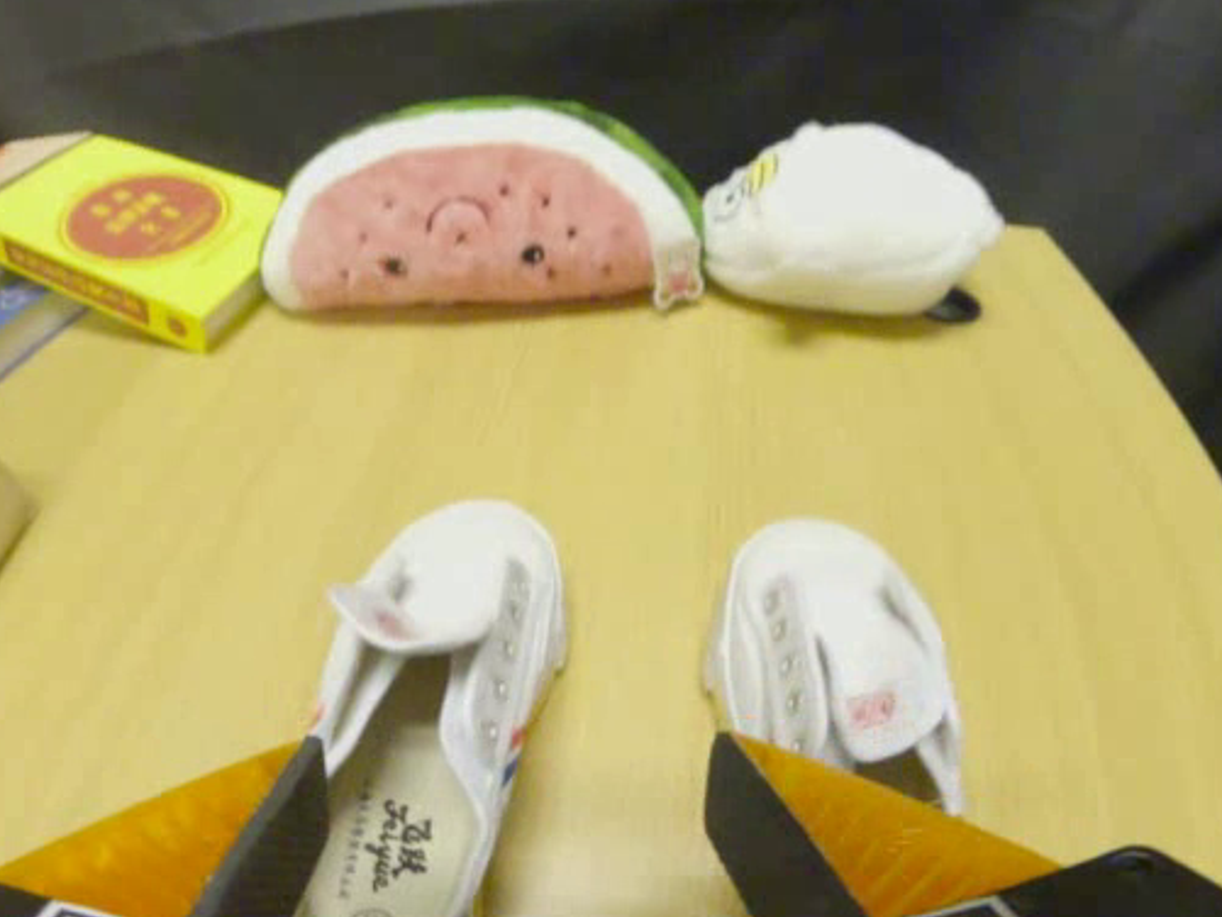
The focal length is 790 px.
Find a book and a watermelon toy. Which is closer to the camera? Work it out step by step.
Book: pixel (123, 235), depth ≈ 53.9 cm
Watermelon toy: pixel (476, 213), depth ≈ 48.6 cm
Compare the depths: 48.6 < 53.9
Answer: watermelon toy
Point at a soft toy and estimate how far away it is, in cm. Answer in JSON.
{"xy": [854, 220], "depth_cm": 44.4}
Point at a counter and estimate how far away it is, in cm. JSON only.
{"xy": [537, 437], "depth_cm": 43.3}
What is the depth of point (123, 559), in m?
0.370
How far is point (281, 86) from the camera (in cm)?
72.8
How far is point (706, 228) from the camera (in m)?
0.517
